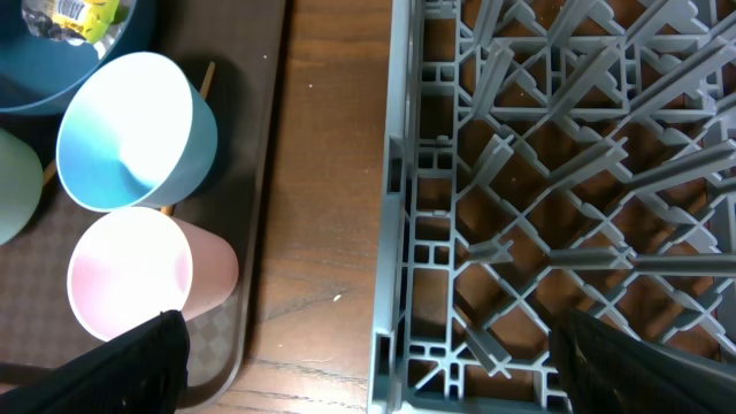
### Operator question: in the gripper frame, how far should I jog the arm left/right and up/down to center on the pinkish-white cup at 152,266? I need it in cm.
It's 14.9 cm to the left and 7.6 cm down.

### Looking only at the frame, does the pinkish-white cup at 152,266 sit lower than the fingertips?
No.

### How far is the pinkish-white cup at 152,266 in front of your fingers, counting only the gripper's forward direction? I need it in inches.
5.7 in or so.

